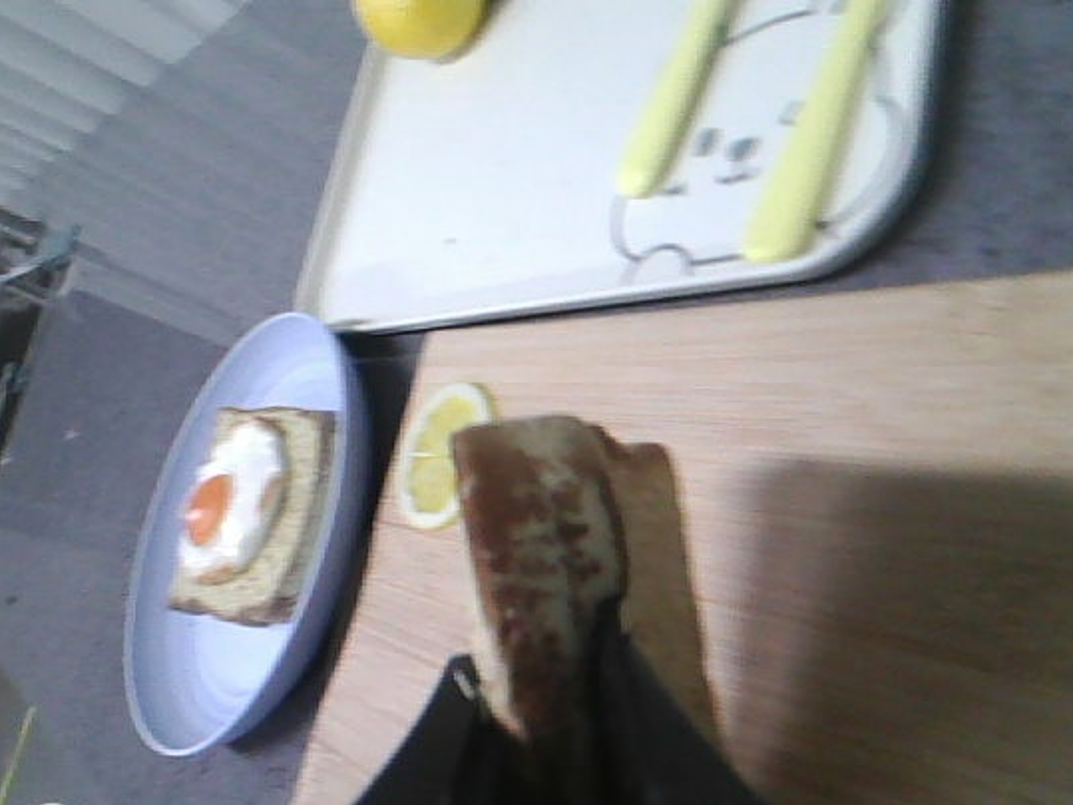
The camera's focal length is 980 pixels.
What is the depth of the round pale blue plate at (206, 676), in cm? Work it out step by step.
True size ≈ 21.1 cm
Opposite edges: (178, 754), (322, 323)
Size in the image = √((322 - 178)² + (754 - 323)²) = 454 px
Distance from the camera = focal length · true size / size in the image = 980 · 21.1 / 454 = 45.5 cm
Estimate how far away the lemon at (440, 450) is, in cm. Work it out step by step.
True size ≈ 5.8 cm
Opposite edges: (412, 525), (466, 382)
Size in the image = √((466 - 412)² + (525 - 382)²) = 153 px
Distance from the camera = focal length · true size / size in the image = 980 · 5.8 / 153 = 37.2 cm
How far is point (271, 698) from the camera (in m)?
0.41
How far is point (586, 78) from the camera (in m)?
0.41
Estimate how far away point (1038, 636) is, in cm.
18.4
